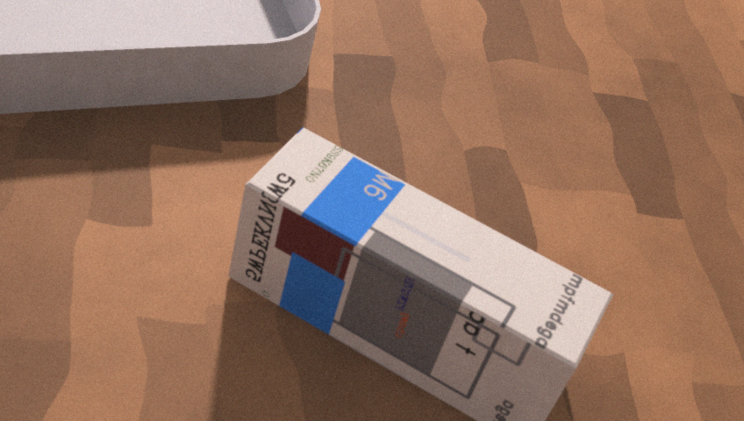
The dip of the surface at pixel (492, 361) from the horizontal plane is 90 degrees.
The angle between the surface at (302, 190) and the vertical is 90 degrees.
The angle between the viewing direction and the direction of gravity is 46 degrees.
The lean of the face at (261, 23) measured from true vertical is 90 degrees.
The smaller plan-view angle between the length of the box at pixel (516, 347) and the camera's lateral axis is 28 degrees.
